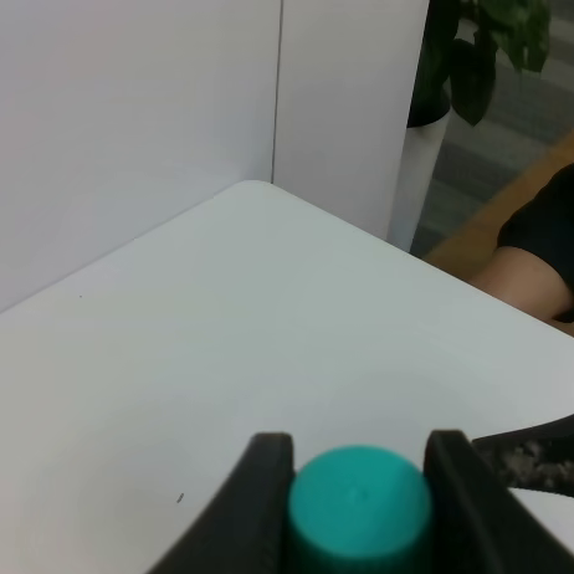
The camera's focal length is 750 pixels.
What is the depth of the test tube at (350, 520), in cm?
10.1
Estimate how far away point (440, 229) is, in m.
1.895
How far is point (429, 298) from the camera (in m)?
0.664
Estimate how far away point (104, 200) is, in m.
0.618
